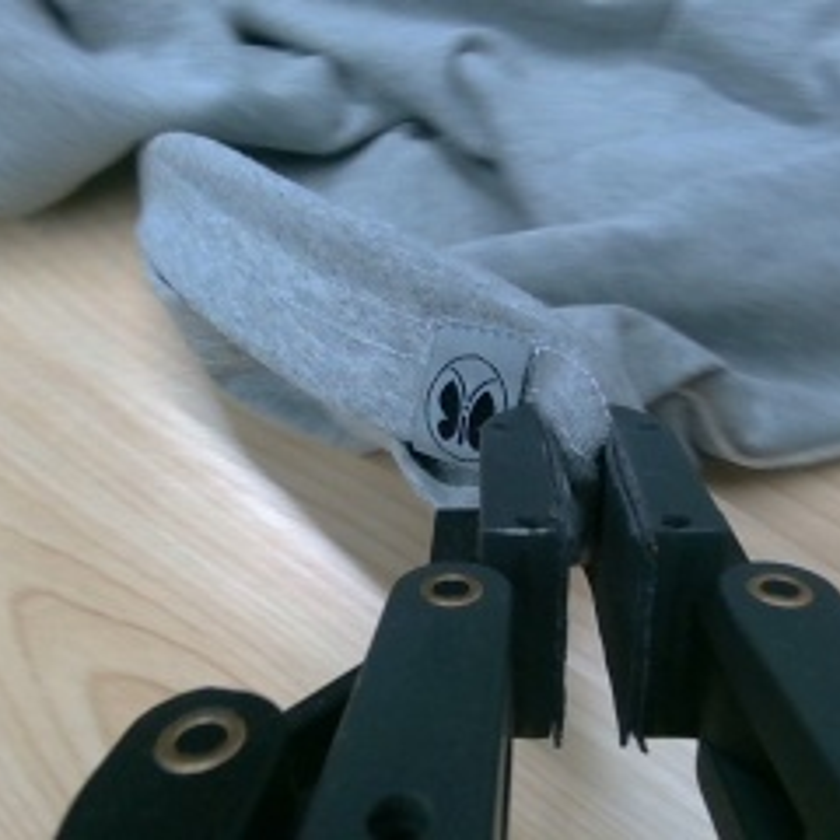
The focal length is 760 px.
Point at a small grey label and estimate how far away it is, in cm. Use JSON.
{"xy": [481, 355], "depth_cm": 12.2}
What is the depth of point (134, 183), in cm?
23.8
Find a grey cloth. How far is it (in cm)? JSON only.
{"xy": [736, 204], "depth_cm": 18.1}
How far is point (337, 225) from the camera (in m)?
0.152
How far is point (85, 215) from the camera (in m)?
0.233
